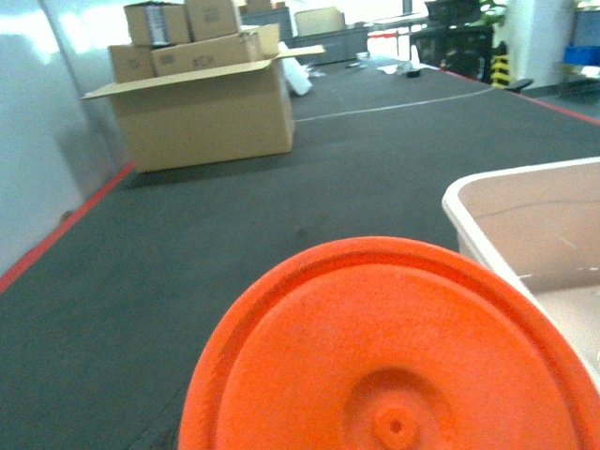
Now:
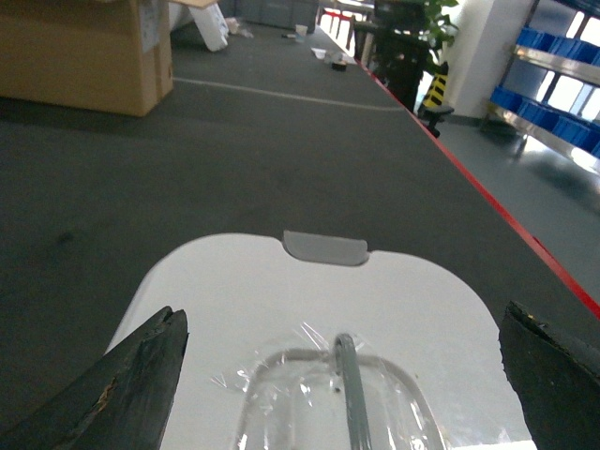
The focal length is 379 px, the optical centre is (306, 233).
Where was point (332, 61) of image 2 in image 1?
[405, 71]
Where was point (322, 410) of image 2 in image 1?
out of view
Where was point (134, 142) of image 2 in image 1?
[297, 169]
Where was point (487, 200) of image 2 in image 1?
out of view
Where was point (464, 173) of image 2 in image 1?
[587, 119]
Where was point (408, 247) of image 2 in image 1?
hidden
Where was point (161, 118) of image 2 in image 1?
[303, 149]
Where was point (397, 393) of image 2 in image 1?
out of view
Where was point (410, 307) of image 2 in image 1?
out of view
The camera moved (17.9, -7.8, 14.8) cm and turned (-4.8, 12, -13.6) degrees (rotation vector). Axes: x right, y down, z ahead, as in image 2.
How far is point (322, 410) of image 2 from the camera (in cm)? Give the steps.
In image 1: out of view, so can't triangulate
Estimated depth ≈ 18.3 cm
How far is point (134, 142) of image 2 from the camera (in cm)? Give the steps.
In image 1: (297, 169)
Lens distortion: small
Corrected for the turn = (297, 169) rotated by (4.8, -12, 13.6) degrees = (236, 124)
Disparity in x = 236 - 134 = 102 px
Pixels from centre = 236 - 306 = -70 px
Depth = (focal length · move right - pixels from centre · move ahead) / disparity = (379 · 17.9 - (-70) · 14.8) / 102 = (6784.1 - (-1036)) / 102 = 7820.1 / 102 = 76.7 cm
